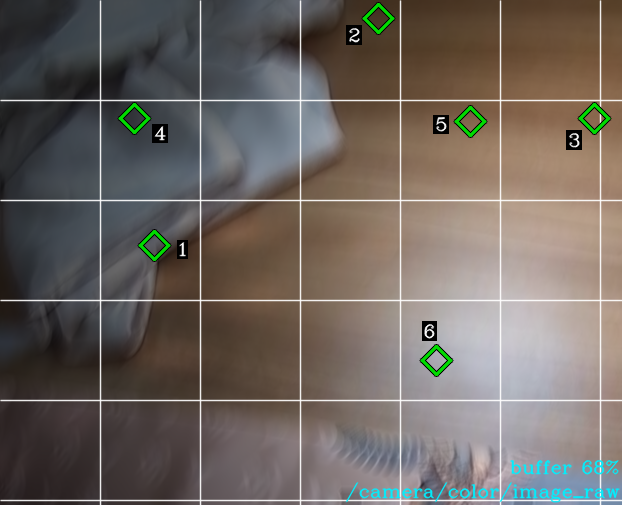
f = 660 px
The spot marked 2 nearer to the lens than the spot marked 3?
no

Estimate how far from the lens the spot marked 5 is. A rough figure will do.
37 centimetres

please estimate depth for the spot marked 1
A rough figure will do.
35 centimetres

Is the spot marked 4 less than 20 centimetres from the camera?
no

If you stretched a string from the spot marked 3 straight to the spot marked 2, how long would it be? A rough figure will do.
19 centimetres

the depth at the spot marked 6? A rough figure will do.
28 centimetres

